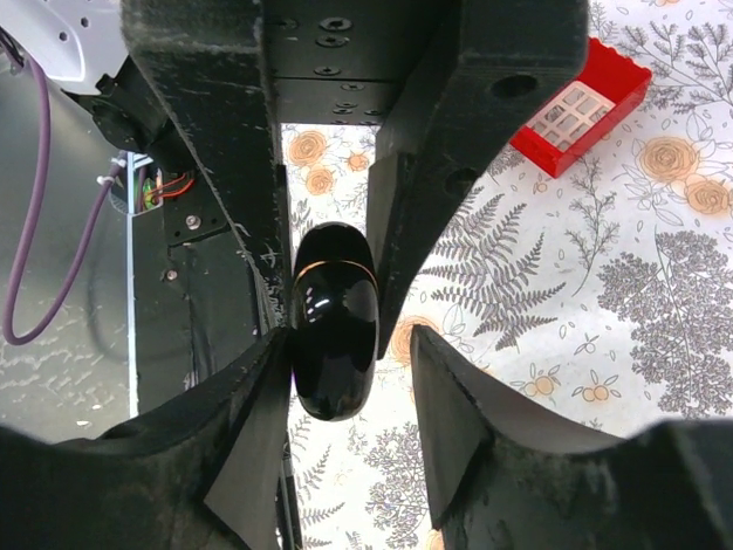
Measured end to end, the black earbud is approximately 2.1 inches.
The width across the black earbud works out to 0.9 inches.
